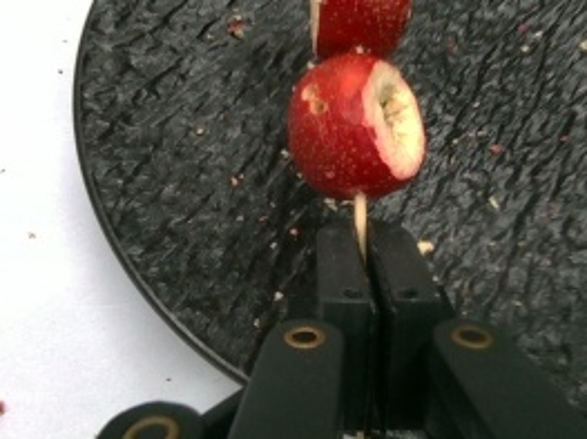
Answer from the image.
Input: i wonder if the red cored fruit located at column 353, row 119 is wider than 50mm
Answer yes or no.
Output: No.
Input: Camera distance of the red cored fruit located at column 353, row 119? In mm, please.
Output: Around 86mm.
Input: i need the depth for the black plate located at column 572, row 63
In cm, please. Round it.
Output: Around 17cm.
